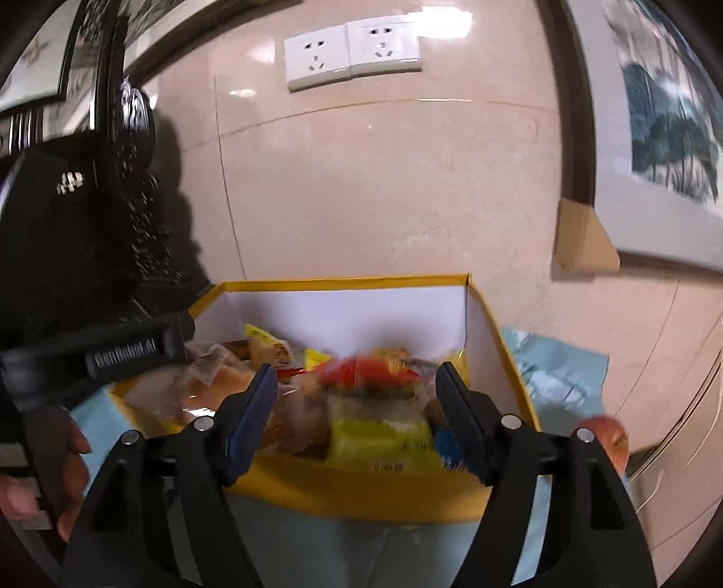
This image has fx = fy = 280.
| point (336, 508) z-depth | 0.15 m. |
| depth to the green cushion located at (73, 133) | Not in this picture. |
| box position in the image | (361, 495) |
| distance point (490, 328) to point (322, 311) | 0.20 m. |
| camera-to-cloth located at (555, 367) distance | 0.27 m. |
